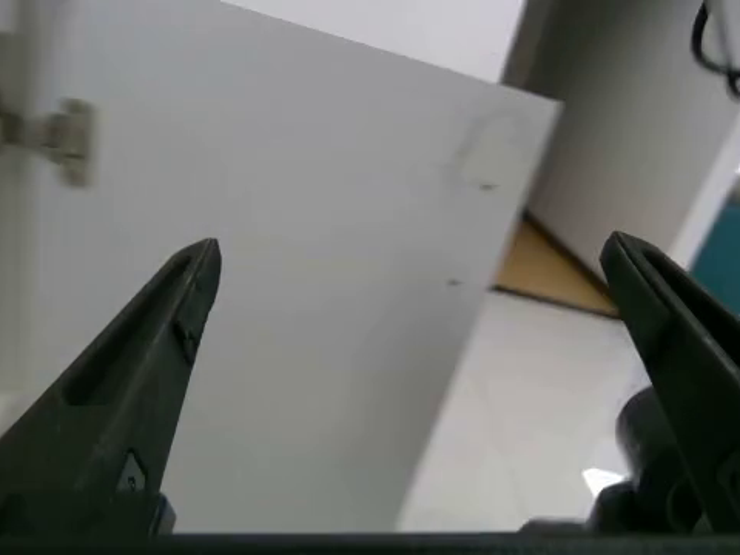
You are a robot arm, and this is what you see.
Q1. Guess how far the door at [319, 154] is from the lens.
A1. 406 mm

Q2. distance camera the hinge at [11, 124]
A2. 354 mm

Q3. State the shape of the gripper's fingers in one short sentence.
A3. The fingers are long and taper towards their tips.

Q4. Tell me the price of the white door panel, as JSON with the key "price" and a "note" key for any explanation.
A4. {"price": null, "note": "The price can't be told from the photo."}

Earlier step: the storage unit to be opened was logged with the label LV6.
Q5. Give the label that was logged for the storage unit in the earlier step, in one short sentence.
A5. The storage unit was logged with the label LV6.

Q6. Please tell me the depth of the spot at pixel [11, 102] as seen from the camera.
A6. 350 mm

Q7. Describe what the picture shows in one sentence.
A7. A dark two-fingered gripper is in front of an open white door panel with a metal hinge on its left, and a pale floor and a dark cable are visible to the right.

